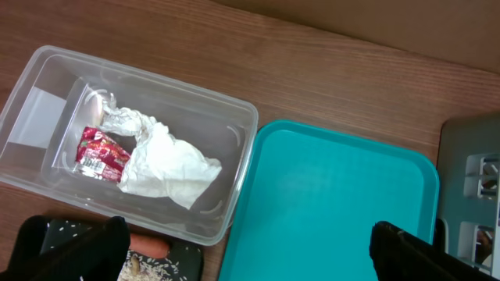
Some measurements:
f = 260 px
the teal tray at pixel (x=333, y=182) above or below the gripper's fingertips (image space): Above.
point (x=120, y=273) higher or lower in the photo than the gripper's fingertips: Lower.
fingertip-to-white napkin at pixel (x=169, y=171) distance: 31 cm.
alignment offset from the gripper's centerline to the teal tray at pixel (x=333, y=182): Right: 14 cm, then down: 17 cm.
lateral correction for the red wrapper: Left.
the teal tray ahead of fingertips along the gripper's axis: 27 cm.
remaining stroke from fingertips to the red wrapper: 26 cm.
